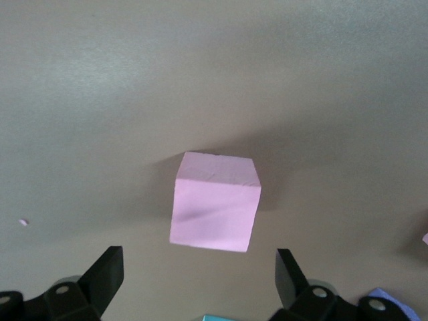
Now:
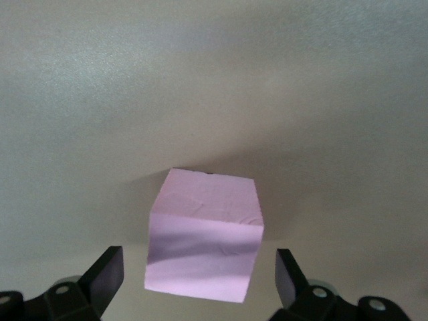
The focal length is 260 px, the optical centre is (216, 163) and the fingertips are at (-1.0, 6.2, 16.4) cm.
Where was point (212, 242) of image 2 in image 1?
[222, 201]
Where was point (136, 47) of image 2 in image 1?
[158, 56]
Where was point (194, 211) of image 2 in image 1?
[208, 178]
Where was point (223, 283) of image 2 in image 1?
[231, 235]
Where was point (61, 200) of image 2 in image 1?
[95, 181]
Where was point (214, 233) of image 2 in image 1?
[223, 194]
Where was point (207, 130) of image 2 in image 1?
[214, 120]
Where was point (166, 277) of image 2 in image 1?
[187, 231]
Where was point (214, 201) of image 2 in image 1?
[222, 172]
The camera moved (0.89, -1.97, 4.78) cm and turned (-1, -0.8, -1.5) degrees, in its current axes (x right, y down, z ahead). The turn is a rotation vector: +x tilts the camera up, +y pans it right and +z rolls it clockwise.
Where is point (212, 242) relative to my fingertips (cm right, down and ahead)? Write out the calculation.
Same point in image 1: (222, 201)
Lens distortion: small
Without the rotation = (222, 201) rotated by (1, 0.8, 1.5) degrees = (225, 197)
Parallax in y = 197 - 242 = -45 px
Pixels from centre = 197 - 163 = 34 px
Depth = (focal length · move down - pixels from centre · move ahead) / parallax = (260 · (-1.97) - 34 · 4.78) / (-45) = (-512.2 - 162.52) / (-45) = -674.72 / (-45) = 15.0 cm
Right of the camera = (x - centre x) · depth / focal length = (212 - 216) · 15.0 / 260 = -0.2 cm
Down from the camera = (y - centre y) · depth / focal length = (242 - 163) · 15.0 / 260 = 4.6 cm
From the fingertips = (right, down, depth) - fingertips = (-0.2, 4.6, 15.0) - (-1.0, 6.2, 16.4) = (0.8, -1.6, -1.4) cm
Between the fingers? maybe
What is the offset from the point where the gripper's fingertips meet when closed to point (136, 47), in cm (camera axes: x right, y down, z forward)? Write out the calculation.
Same point in image 1: (158, 56)
Lens distortion: small
Without the rotation = (158, 56) rotated by (1, 0.8, 1.5) degrees = (164, 50)
Parallax in x = 164 - 136 = 28 px
Pixels from centre = 164 - 216 = -52 px
Depth = (focal length · move right - pixels from centre · move ahead) / parallax = (260 · 0.89 - (-52) · 4.78) / 28 = (231.4 - (-248.56)) / 28 = 479.96 / 28 = 17.1 cm
Right of the camera = (x - centre x) · depth / focal length = (136 - 216) · 17.1 / 260 = -5.3 cm
Down from the camera = (y - centre y) · depth / focal length = (47 - 163) · 17.1 / 260 = -7.6 cm
From the fingertips = (right, down, depth) - fingertips = (-5.3, -7.6, 17.1) - (-1.0, 6.2, 16.4) = (-4.3, -13.8, 0.7) cm
Between the fingers? no
